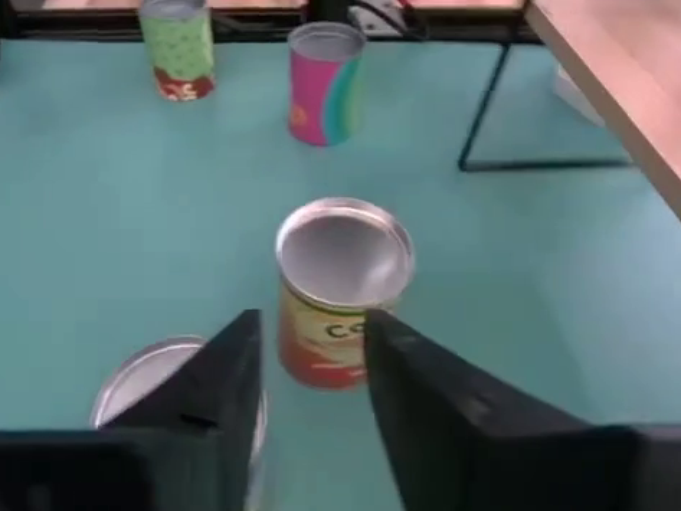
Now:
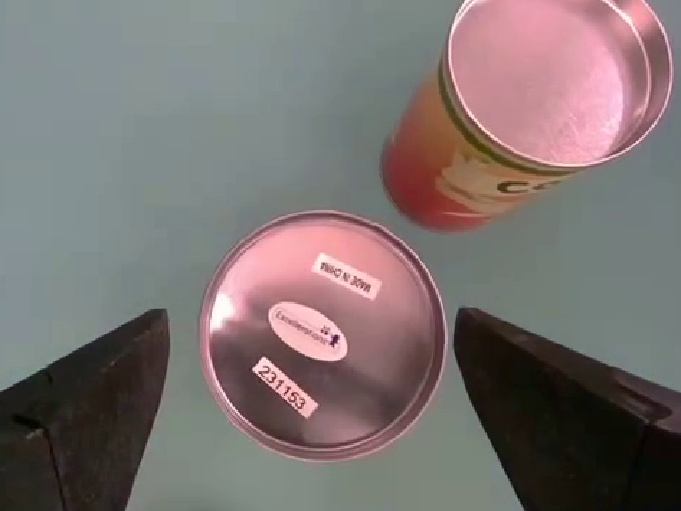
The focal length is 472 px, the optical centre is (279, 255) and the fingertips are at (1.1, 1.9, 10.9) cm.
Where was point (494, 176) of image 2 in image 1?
[320, 322]
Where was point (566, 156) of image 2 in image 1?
[358, 301]
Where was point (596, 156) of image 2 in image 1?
[378, 293]
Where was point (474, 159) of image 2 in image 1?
[302, 310]
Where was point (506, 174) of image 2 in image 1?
[325, 319]
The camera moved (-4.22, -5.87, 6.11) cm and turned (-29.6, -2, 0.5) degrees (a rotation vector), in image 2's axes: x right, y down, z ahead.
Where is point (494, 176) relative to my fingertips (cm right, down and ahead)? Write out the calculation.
Same point in image 1: (320, 322)
Lens distortion: small
With the camera's turn undone = (320, 322) rotated by (29.6, 2, -0.5) degrees = (340, 68)
Parallax in x = 340 - 494 = -154 px
Pixels from centre = 340 - 279 = 61 px
Depth = (focal length * move right - pixels from centre * move ahead) / parallax = (472 * (-4.22) - 61 * 6.11) / (-154) = (-1991.84 - 372.71) / (-154) = -2364.55 / (-154) = 15.4 cm
Right of the camera = (x - centre x) * depth / focal length = (494 - 279) * 15.4 / 472 = 7.0 cm
Down from the camera = (y - centre y) * depth / focal length = (176 - 255) * 15.4 / 472 = -2.6 cm
Offset = (right, down, depth) - fingertips = (7.0, -2.6, 15.4) - (1.1, 1.9, 10.9) = (5.9, -4.5, 4.5) cm
If I closed now, would that point be between the fingertips? no
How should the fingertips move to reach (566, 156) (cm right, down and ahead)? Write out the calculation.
Same point in image 1: (358, 301)
Lens distortion: small
With the camera's turn undone = (358, 301) rotated by (29.6, 2, -0.5) degrees = (383, 43)
Parallax in x = 383 - 566 = -183 px
Pixels from centre = 383 - 279 = 104 px
Depth = (focal length * move right - pixels from centre * move ahead) / parallax = (472 * (-4.22) - 104 * 6.11) / (-183) = (-1991.84 - 635.44) / (-183) = -2627.28 / (-183) = 14.4 cm
Right of the camera = (x - centre x) * depth / focal length = (566 - 279) * 14.4 / 472 = 8.8 cm
Down from the camera = (y - centre y) * depth / focal length = (156 - 255) * 14.4 / 472 = -3.0 cm
Offset = (right, down, depth) - fingertips = (8.8, -3.0, 14.4) - (1.1, 1.9, 10.9) = (7.7, -4.9, 3.5) cm
If I closed now, would that point be between the fingertips? no
